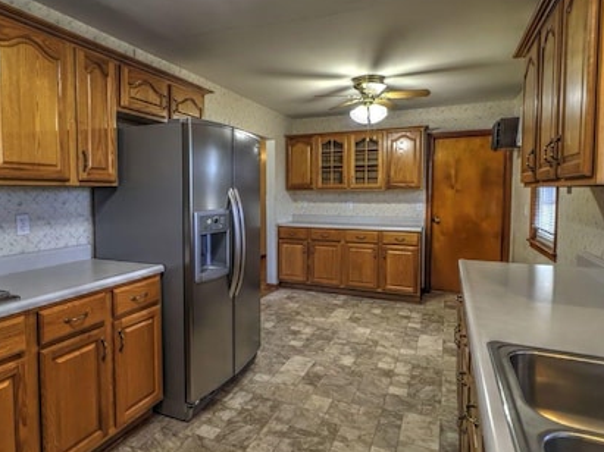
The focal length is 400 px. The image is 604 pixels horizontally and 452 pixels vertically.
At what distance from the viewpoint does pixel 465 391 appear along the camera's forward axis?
175 cm

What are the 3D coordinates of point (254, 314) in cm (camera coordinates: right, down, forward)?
(-36, 65, 297)

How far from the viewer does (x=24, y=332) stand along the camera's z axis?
1531mm

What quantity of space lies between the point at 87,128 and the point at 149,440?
67.9 inches

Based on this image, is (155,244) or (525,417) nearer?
(525,417)

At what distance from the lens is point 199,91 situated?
120 inches

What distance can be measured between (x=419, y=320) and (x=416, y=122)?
8.06 ft

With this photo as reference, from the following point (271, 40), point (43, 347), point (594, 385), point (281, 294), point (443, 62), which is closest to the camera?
point (594, 385)

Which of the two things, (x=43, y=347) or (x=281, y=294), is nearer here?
(x=43, y=347)

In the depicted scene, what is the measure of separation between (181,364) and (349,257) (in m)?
3.01

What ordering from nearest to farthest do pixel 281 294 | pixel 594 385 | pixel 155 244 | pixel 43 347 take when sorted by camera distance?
1. pixel 594 385
2. pixel 43 347
3. pixel 155 244
4. pixel 281 294

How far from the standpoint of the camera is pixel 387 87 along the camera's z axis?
13.5 feet

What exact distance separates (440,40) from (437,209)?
8.99 ft

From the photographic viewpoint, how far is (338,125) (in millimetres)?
5576

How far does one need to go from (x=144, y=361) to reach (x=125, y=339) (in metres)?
0.21

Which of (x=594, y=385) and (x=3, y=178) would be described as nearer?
(x=594, y=385)

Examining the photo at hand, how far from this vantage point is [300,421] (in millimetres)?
2380

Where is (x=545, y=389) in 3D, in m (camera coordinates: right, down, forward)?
(0.67, 0.45, 1.20)

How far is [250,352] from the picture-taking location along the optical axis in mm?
2924

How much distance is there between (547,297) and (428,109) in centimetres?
378

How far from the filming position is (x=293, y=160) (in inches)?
214

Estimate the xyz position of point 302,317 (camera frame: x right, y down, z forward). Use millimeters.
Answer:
(-23, 943, 4218)

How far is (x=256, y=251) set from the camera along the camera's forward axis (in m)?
2.93
